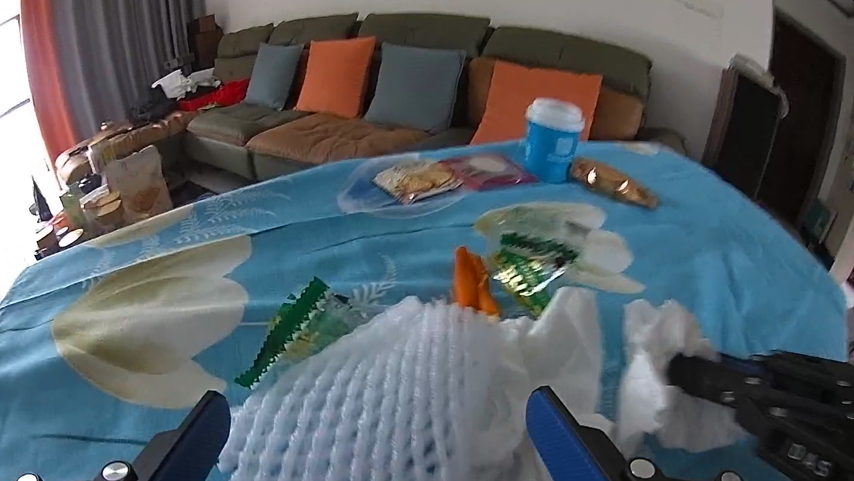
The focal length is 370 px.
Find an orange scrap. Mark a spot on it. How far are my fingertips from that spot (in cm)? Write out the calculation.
Where the fingertips would meet: pixel (376, 385), depth ≈ 13.1 cm
Orange scrap: pixel (471, 284), depth ≈ 20.1 cm
Ahead = object depth - fingertip depth = 20.1 - 13.1 = 7.0 cm
Right of the fingertips ≈ 5.3 cm
Down from the fingertips ≈ -3.7 cm
Total distance = √(ahead² + right² + down²) = √(7.0² + 5.3² + (-3.7)²) = 9.5 cm
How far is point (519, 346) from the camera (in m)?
0.150
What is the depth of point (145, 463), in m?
0.067
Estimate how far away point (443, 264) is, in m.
0.237
